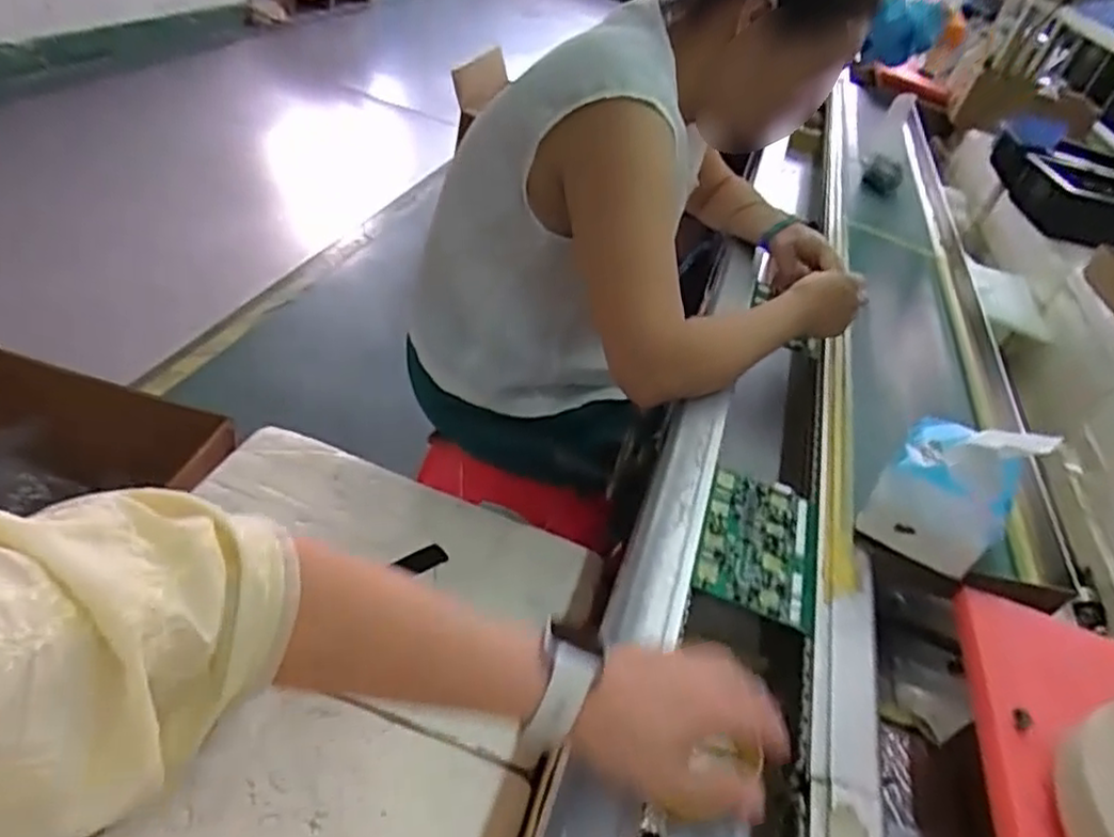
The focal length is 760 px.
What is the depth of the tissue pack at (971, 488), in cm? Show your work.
Edge pixels: (1033, 433), (941, 574)
Physical size: about 14.6 cm
Size in pixels = sqrt((1033 - 941)^2 + (574 - 433)^2) = 168 px
Distance = focal length * physical size / size in pixels = 760 * 14.6 / 168 = 66.0 cm
